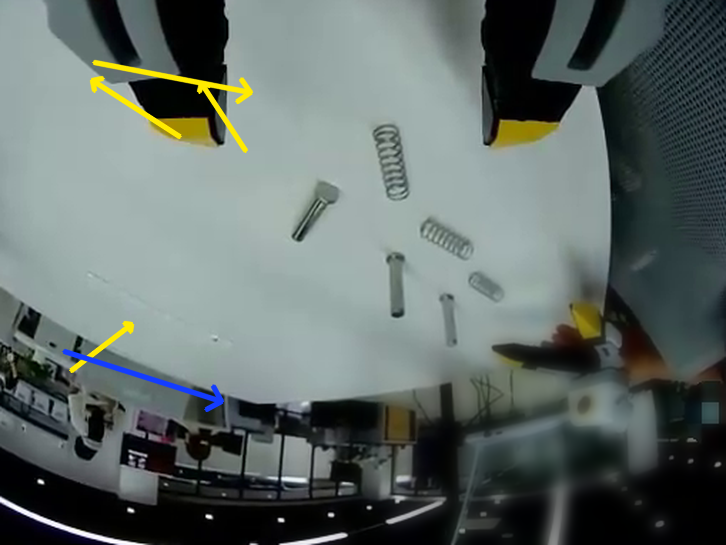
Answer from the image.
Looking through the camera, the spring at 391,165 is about 18.9 centimetres away.
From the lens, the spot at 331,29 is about 11.4 centimetres away.
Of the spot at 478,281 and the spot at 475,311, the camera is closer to the spot at 478,281.
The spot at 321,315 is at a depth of 38.7 centimetres.
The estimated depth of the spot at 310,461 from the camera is 484.7 centimetres.
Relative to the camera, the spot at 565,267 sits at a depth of 28.9 centimetres.
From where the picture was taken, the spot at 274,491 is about 422.5 centimetres away.
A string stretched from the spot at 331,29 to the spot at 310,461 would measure 608.4 centimetres.
